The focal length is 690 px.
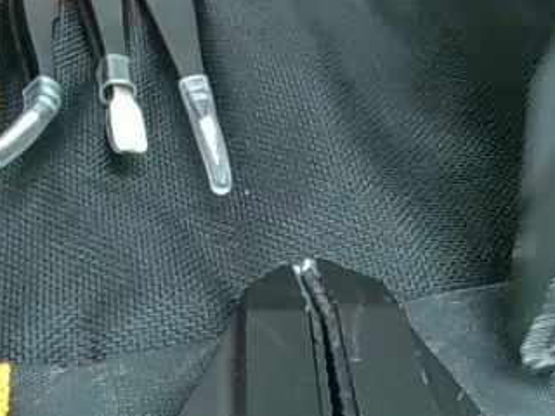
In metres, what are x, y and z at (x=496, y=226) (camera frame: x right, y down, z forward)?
(0.036, 0.003, 0.115)

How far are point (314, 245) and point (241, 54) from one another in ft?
0.141

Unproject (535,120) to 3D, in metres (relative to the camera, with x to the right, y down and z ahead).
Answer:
(0.039, -0.013, 0.106)

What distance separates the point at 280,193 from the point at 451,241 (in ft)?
0.095

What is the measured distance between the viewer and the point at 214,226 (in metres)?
0.111

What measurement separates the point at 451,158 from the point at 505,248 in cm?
1.9

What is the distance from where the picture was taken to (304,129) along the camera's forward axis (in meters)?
0.122

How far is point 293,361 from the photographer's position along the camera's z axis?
7.1cm

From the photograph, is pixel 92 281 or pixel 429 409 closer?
pixel 429 409

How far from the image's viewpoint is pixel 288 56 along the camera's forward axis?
0.132 m

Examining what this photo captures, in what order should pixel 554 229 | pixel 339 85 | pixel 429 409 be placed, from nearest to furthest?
pixel 429 409, pixel 554 229, pixel 339 85

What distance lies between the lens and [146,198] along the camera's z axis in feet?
0.370

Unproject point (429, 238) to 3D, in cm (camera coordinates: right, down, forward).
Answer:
(2.5, 0.5, 11.3)

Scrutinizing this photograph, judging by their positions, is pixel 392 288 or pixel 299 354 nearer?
pixel 299 354

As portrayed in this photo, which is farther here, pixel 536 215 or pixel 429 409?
pixel 536 215

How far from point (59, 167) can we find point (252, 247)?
0.116ft

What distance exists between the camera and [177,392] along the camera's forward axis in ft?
0.300

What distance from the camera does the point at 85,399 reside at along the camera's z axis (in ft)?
0.297

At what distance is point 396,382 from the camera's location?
6.8 cm

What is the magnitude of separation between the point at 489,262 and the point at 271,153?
4.0 cm

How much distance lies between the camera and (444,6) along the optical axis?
14.5 cm

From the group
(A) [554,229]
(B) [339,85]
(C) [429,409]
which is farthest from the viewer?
(B) [339,85]
